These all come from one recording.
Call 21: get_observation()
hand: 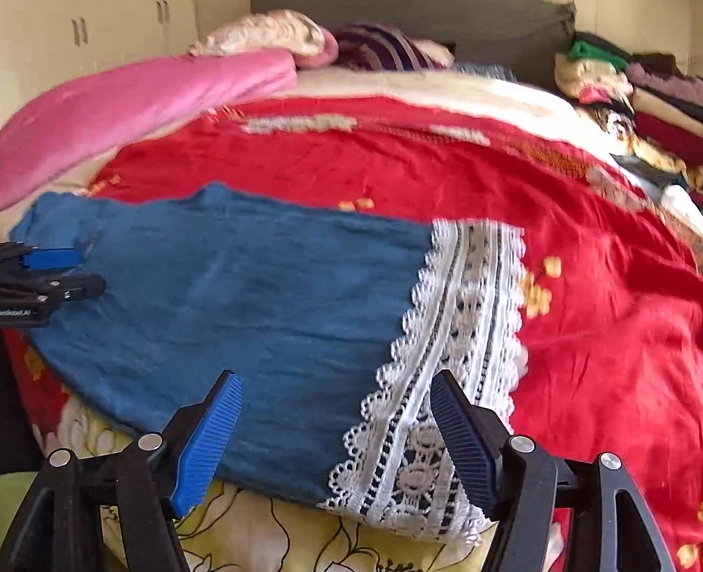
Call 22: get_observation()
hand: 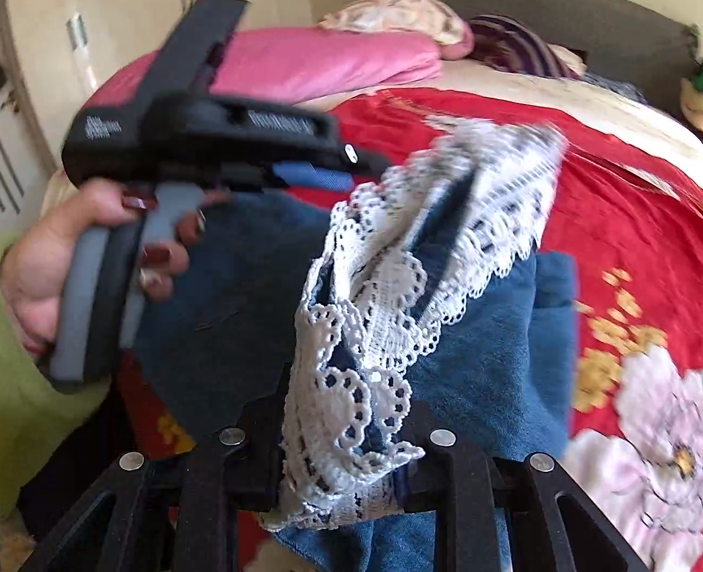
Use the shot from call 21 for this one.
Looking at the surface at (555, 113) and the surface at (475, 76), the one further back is the surface at (475, 76).
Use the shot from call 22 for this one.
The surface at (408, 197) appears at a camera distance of fourteen centimetres.
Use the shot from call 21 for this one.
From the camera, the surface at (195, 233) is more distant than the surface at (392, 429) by eleven centimetres.
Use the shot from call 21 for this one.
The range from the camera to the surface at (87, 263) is twenty-four centimetres.
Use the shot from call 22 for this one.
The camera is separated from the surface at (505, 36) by one hundred seven centimetres.
